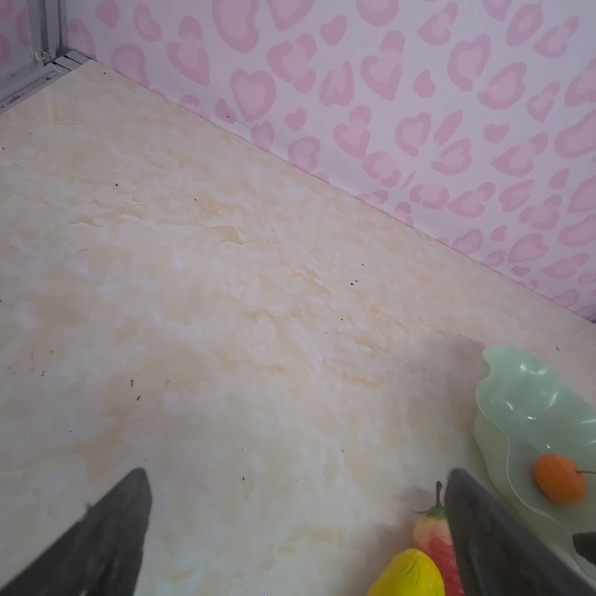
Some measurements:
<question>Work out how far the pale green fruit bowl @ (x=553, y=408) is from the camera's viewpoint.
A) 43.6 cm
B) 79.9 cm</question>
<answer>A</answer>
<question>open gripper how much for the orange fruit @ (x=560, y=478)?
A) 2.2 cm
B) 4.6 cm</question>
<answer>B</answer>
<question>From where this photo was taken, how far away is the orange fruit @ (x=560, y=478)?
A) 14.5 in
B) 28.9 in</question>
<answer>A</answer>
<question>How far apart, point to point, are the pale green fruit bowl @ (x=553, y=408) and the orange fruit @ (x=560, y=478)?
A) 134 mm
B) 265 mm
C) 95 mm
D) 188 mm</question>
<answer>C</answer>
